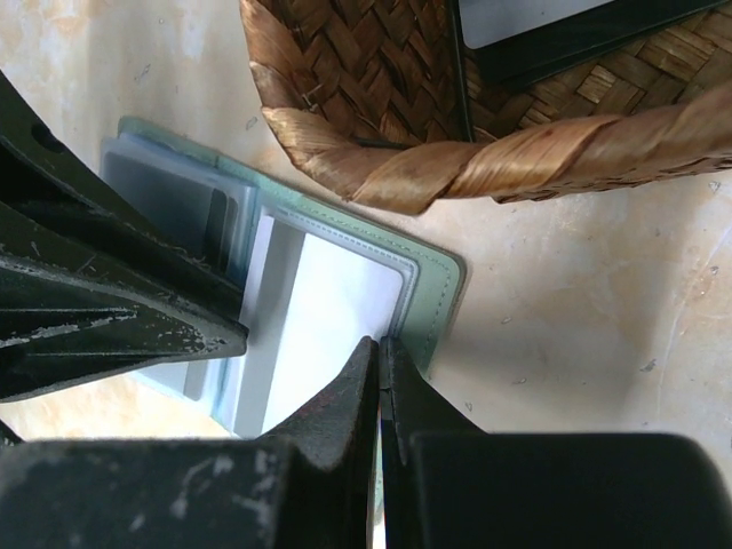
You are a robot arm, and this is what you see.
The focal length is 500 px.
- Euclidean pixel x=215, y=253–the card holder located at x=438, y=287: 8.7 cm
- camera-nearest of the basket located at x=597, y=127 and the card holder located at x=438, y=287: The basket
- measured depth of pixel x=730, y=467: 10.9 cm
